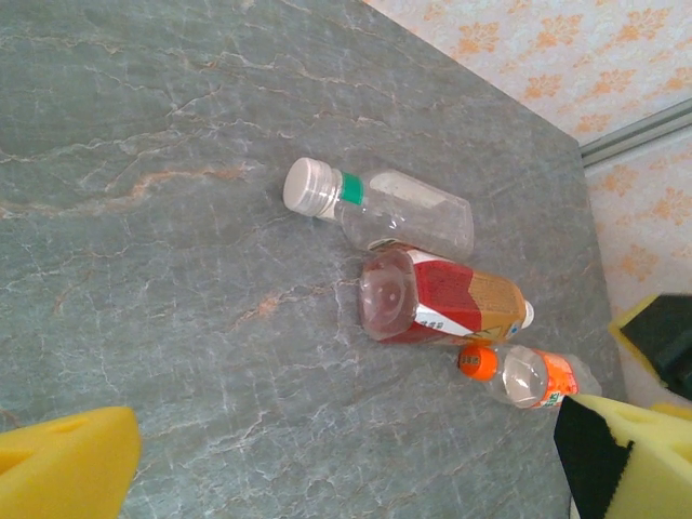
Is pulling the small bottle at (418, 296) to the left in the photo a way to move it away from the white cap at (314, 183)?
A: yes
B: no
B
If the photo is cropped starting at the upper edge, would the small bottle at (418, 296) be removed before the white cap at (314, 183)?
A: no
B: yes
A
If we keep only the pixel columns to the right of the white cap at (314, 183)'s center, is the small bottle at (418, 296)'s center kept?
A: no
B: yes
B
